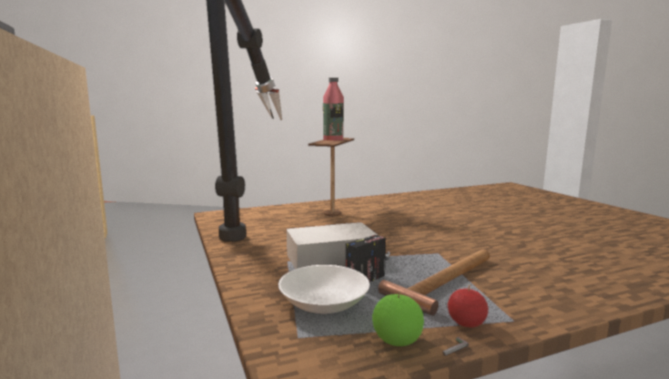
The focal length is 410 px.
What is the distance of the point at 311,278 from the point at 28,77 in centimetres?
56.5

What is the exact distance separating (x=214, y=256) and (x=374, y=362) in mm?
506

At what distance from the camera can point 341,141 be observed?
1222mm

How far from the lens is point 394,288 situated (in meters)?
0.741

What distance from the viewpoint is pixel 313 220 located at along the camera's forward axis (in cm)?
122.9

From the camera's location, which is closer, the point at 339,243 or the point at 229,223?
the point at 339,243

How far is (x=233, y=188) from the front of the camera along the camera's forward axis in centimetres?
101.3

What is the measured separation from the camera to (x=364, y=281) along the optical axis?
0.743 m

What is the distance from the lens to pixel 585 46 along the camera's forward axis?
243.2cm

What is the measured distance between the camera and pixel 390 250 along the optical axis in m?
0.991

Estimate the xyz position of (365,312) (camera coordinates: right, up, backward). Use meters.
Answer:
(0.052, -0.209, -0.703)

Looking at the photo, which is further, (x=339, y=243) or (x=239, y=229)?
(x=239, y=229)

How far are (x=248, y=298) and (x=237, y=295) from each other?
25 mm

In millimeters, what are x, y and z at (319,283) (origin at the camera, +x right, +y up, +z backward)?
(-28, -179, -786)

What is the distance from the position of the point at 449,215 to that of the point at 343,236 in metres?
0.523

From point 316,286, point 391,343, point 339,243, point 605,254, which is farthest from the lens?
point 605,254

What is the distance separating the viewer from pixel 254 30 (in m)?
1.156

